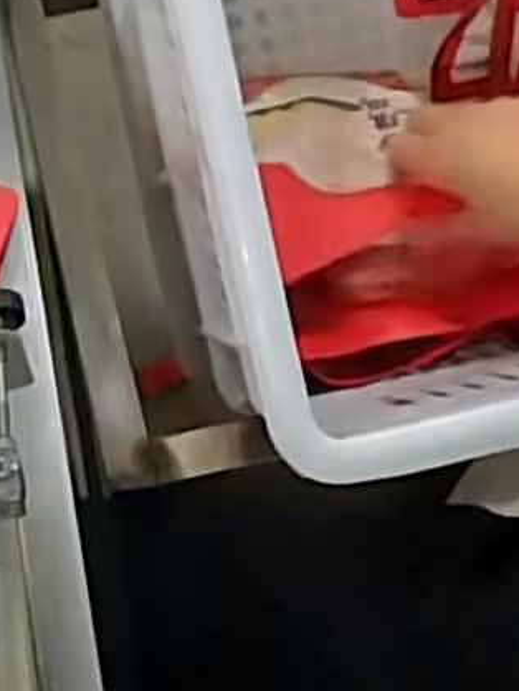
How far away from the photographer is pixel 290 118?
710 millimetres

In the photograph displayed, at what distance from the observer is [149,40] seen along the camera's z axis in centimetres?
63.3

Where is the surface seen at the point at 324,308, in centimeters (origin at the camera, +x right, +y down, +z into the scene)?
(3.6, -2.2, 62.2)

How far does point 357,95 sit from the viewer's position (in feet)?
2.42

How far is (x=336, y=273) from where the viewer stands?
64.2 centimetres

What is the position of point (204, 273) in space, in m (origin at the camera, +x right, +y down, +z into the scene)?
(-0.033, -0.042, 0.631)

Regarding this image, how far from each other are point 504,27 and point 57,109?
616 millimetres

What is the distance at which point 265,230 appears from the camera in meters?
0.46

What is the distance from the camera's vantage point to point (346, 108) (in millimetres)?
726

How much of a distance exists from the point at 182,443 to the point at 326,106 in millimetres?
249

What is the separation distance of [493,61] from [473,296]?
267mm

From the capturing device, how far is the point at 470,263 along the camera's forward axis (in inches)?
25.45

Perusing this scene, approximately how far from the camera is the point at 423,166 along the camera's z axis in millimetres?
611

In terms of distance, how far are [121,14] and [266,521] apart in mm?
405

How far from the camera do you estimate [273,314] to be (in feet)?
1.50

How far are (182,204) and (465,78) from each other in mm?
305

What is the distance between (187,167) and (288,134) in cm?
8.2

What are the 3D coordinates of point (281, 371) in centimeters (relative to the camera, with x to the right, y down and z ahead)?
(0.9, 1.0, 45.9)
